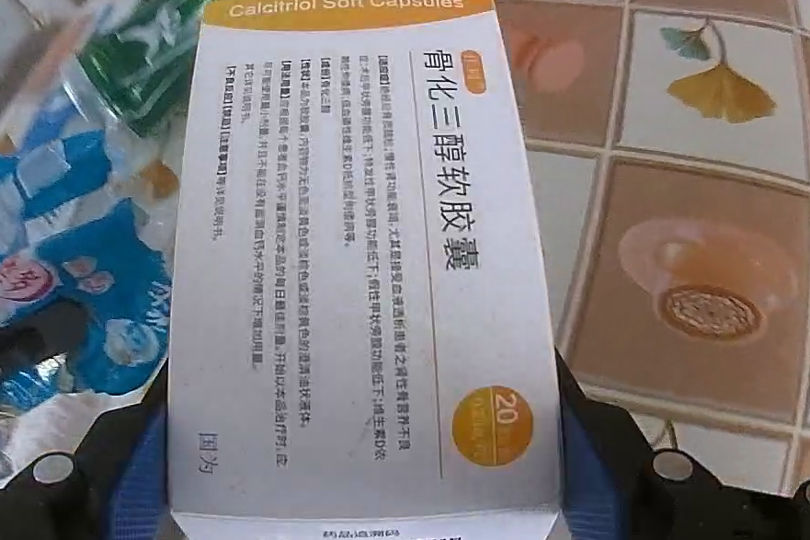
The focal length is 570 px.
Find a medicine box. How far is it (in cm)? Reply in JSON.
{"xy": [355, 251], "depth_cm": 10.6}
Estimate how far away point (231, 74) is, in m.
0.122
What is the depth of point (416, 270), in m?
0.104
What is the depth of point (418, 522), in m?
0.087
